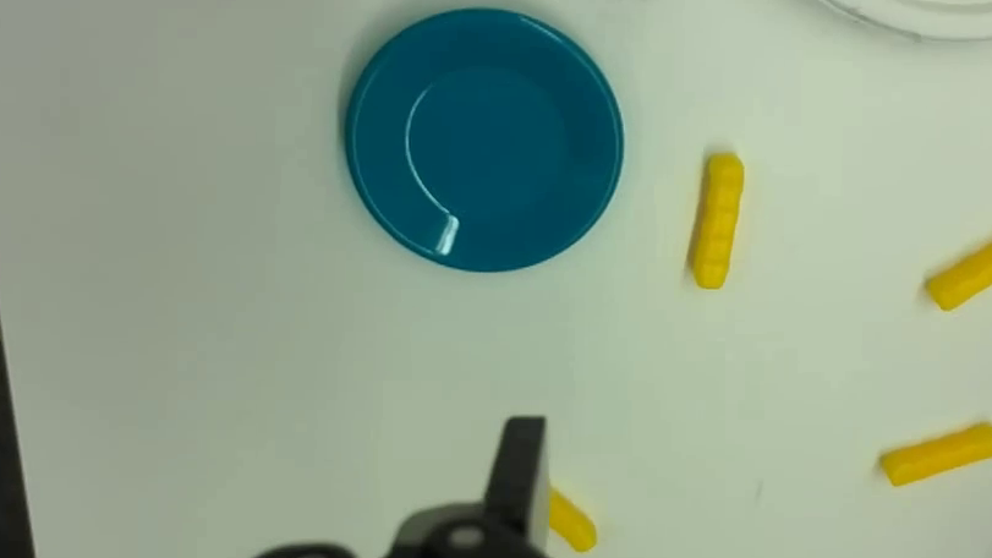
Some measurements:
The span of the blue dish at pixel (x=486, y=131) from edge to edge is 9.8 centimeters.
